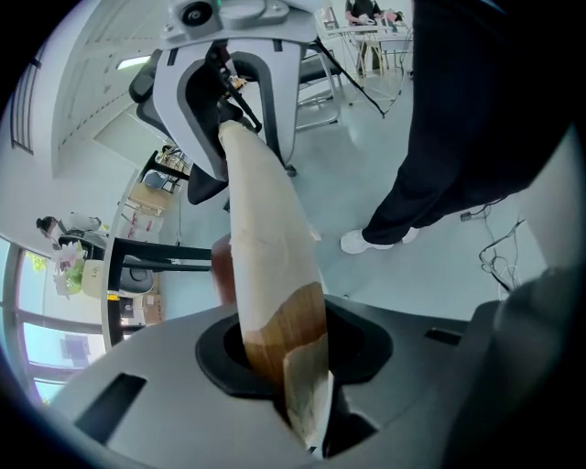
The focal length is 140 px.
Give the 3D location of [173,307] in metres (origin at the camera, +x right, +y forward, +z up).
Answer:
(-1.358, 1.193, -0.885)

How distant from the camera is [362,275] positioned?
1.954 ft

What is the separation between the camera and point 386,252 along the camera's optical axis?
571 millimetres

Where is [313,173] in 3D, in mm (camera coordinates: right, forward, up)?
(149, 863, 378)

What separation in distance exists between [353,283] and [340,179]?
587mm

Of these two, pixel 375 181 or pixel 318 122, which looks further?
pixel 318 122

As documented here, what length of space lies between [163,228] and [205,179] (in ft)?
6.76

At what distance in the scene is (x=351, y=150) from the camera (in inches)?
31.08

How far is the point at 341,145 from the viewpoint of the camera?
2.729ft

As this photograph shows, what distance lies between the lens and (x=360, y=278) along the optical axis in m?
0.60

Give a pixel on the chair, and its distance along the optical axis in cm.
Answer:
(206, 186), 60.0 cm

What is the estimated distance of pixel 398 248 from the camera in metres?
0.55

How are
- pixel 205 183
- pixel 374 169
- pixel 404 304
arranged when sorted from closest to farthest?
pixel 404 304, pixel 205 183, pixel 374 169

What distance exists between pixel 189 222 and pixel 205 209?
32.1cm

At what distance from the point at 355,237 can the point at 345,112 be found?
42.11 inches

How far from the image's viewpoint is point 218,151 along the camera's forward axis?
0.286 ft

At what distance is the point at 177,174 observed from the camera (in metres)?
0.66

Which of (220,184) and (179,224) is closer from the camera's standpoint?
(220,184)
